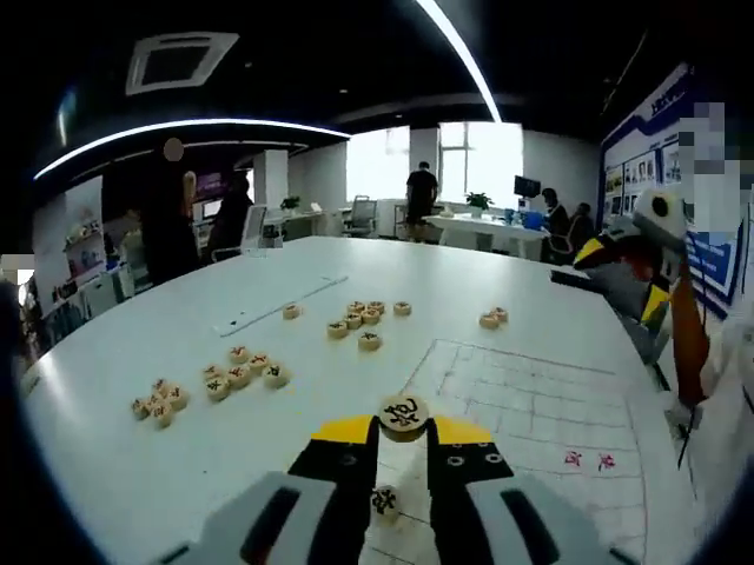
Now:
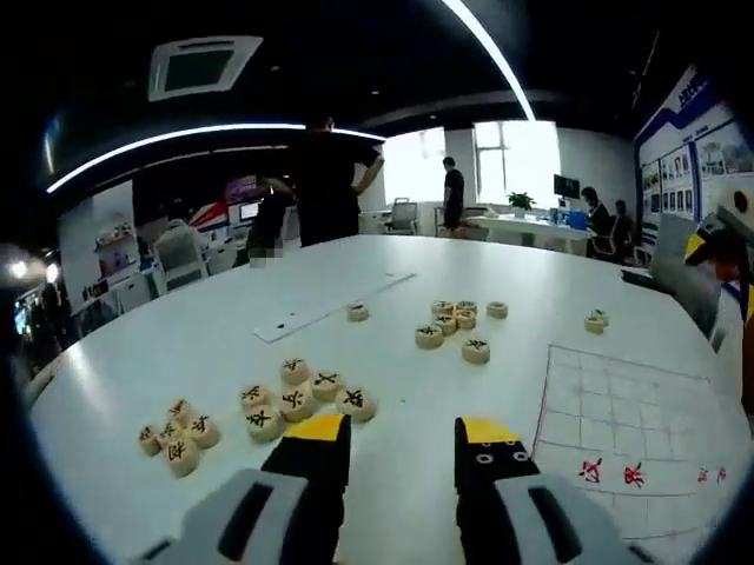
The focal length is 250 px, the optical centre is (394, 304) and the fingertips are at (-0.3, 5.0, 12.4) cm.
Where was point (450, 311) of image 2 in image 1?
[361, 310]
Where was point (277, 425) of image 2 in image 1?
[225, 389]
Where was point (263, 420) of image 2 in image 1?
[216, 386]
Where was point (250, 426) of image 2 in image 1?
[208, 391]
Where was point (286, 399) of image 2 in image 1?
[232, 373]
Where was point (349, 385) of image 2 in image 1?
[273, 362]
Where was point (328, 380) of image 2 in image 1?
[260, 360]
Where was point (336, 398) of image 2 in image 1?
[263, 371]
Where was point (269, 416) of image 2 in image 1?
[220, 383]
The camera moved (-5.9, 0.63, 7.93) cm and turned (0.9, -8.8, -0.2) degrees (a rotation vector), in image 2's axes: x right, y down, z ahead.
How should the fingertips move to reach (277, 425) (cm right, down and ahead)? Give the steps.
In image 1: (225, 389)
Lens distortion: too large to triangulate
Depth by eye ≈ 14.1 cm
Right of the camera ≈ -7.9 cm
Down from the camera ≈ 8.2 cm
Offset = (right, down, depth) - fingertips = (-7.9, 8.2, 14.1) - (-0.3, 5.0, 12.4) = (-7.6, 3.2, 1.7) cm
Would closing now pinch that exact spot? no
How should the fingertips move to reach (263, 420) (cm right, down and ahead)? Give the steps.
In image 1: (216, 386)
Lens distortion: too large to triangulate
Depth by eye ≈ 13.9 cm
Right of the camera ≈ -8.9 cm
Down from the camera ≈ 7.9 cm
Offset = (right, down, depth) - fingertips = (-8.9, 7.9, 13.9) - (-0.3, 5.0, 12.4) = (-8.6, 2.9, 1.5) cm
Would closing now pinch that exact spot? no
